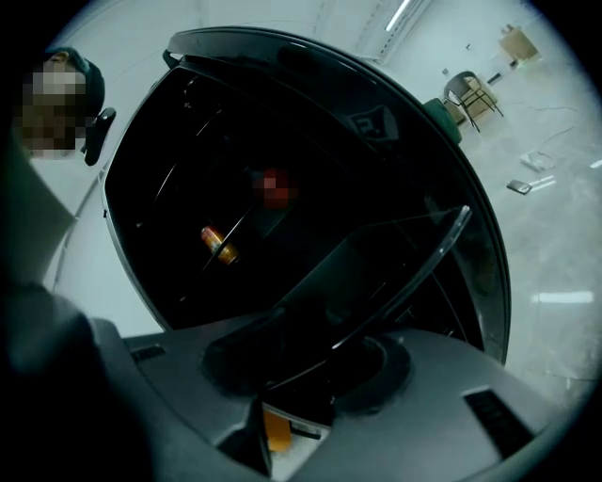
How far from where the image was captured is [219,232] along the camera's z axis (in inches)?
12.61

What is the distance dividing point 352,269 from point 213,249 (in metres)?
0.38

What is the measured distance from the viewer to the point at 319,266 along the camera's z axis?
412 mm

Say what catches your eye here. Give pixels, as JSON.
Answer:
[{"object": "shelf", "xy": [376, 273]}, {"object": "chair", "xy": [470, 94]}, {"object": "fridge", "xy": [235, 113]}]

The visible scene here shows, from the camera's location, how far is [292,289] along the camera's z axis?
418 mm

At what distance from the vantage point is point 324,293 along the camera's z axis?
0.42 m

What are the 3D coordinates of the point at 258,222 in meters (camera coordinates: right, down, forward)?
(-0.135, -0.048, 0.391)

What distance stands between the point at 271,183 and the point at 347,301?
1.314 ft

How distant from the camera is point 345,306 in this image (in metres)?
0.42

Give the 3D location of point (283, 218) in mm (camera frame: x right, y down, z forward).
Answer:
(-62, -59, 395)

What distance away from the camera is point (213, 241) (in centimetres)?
30.6

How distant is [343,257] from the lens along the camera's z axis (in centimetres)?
40.2

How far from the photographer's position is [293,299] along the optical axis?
16.52 inches

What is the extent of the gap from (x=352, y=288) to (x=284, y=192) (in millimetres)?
338
